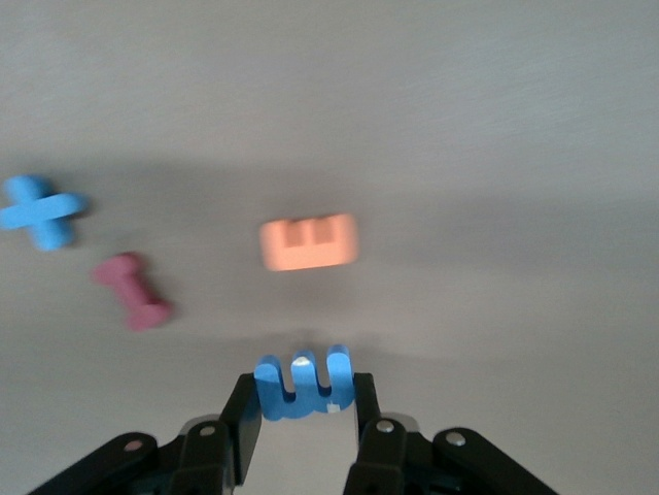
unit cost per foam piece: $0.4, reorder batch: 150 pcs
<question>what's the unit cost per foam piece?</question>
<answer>It's $0.4 per piece.</answer>
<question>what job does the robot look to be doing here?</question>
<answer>picking up small shaped pieces</answer>
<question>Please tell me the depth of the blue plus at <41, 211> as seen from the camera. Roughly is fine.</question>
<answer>0.15 meters</answer>
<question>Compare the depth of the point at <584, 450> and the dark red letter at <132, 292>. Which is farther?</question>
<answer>The point at <584, 450></answer>
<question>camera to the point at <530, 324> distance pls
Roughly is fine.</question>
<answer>0.18 meters</answer>
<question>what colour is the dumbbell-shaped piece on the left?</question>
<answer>It's a dark pinkish red.</answer>
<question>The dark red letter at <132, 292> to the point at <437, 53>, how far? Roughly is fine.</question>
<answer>0.15 meters</answer>
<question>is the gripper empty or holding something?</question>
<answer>holding something</answer>
